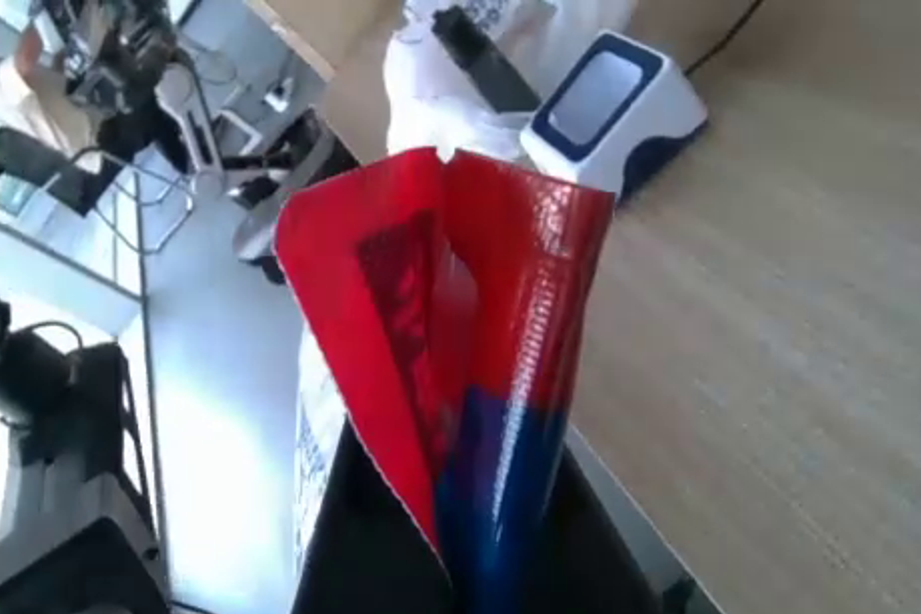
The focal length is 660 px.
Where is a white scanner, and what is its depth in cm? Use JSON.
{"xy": [621, 117], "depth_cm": 46.3}
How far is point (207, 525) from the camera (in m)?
2.066
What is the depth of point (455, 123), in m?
0.596
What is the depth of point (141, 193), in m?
3.953
